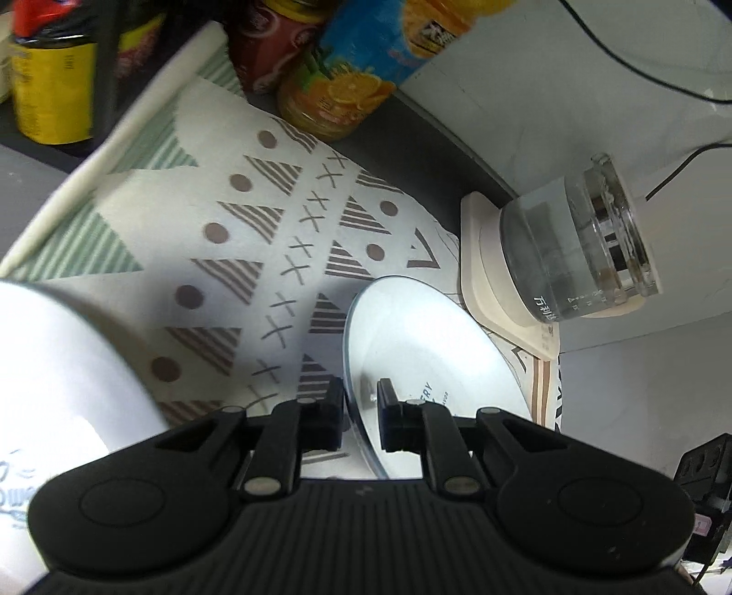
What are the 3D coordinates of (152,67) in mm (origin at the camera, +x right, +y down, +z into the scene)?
(-123, -138, 134)

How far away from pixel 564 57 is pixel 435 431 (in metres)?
0.346

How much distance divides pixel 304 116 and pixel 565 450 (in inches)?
11.07

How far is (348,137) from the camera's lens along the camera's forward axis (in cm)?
29.0

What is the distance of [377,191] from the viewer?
295 millimetres

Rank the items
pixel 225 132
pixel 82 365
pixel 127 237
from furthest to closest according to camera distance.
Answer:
pixel 225 132
pixel 127 237
pixel 82 365

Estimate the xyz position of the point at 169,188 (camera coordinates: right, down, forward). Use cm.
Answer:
(-12.7, -7.6, 19.0)

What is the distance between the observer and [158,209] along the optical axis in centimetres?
18.3

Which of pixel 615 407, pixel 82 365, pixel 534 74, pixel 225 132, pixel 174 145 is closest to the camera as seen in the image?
pixel 82 365

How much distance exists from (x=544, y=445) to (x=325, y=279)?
0.647 feet

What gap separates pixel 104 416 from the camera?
128 millimetres

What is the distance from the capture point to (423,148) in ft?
1.114

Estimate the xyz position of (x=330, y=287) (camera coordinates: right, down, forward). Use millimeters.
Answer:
(-23, -12, 250)

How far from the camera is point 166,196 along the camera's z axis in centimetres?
18.8

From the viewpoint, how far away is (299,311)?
23.0 cm

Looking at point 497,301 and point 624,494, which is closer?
point 624,494

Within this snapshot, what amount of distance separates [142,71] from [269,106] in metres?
0.136

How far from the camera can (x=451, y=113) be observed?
319 mm

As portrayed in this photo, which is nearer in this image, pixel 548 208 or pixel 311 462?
pixel 311 462

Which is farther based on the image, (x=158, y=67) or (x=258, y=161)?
(x=258, y=161)

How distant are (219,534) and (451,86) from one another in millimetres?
374

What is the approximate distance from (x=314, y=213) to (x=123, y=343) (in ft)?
0.550

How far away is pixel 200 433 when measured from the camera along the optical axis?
81 mm
